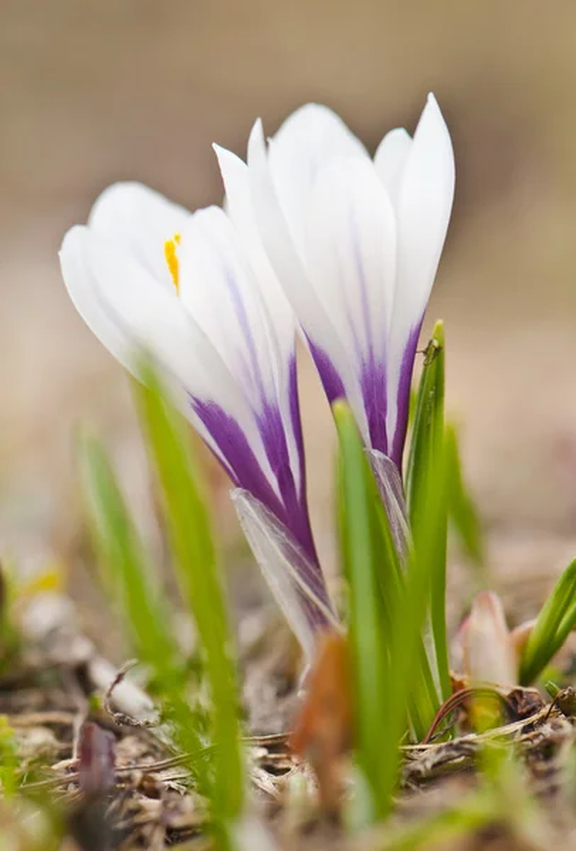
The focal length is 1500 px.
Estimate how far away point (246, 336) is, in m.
0.176
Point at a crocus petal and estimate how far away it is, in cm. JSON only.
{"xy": [419, 248], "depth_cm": 17.5}
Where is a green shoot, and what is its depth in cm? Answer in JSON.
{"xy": [199, 586], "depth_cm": 15.2}
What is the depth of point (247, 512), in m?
0.179
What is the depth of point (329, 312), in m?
0.175
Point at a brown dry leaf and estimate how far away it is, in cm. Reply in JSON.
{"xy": [327, 718], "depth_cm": 14.9}
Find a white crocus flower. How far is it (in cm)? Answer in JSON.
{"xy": [205, 341], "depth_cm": 17.5}
